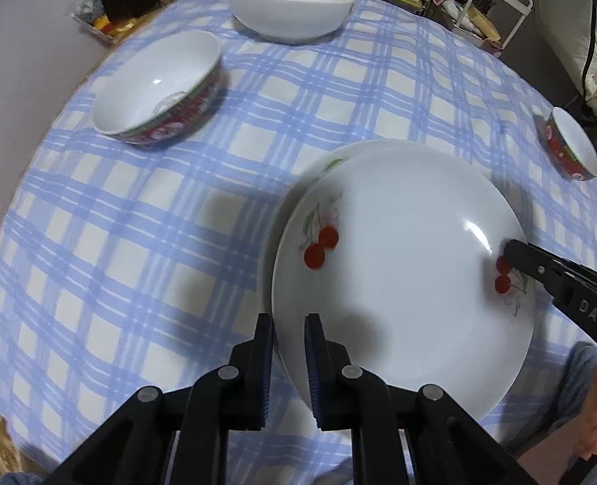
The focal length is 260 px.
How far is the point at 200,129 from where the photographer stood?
0.181 metres

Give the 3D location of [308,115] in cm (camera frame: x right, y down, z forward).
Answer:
(0.8, -10.0, 19.2)

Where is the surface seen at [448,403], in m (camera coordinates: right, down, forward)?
(0.045, 0.047, 0.059)

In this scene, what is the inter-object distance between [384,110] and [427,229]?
0.107 meters

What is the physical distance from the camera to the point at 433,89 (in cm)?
20.9

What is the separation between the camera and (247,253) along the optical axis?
165 millimetres

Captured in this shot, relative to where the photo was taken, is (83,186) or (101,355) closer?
(101,355)

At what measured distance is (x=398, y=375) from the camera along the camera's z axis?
139 millimetres

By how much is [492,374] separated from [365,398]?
0.146 meters

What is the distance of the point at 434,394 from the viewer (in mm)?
63

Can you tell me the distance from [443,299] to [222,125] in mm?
204

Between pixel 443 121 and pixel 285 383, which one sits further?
pixel 443 121

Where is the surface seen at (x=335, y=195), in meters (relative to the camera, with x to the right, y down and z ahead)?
(0.021, -0.026, 0.145)

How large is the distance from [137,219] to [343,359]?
0.531ft

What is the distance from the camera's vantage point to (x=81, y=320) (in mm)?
140

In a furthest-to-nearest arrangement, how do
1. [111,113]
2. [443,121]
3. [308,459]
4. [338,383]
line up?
1. [443,121]
2. [111,113]
3. [308,459]
4. [338,383]

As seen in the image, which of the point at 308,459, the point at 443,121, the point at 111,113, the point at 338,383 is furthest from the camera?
the point at 443,121

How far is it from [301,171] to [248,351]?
12.9cm

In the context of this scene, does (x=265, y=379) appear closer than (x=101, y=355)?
Yes

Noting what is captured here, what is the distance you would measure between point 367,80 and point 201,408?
259 millimetres

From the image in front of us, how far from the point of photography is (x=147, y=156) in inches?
6.94

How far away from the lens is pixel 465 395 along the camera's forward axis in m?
0.130

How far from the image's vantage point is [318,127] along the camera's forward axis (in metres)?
0.190
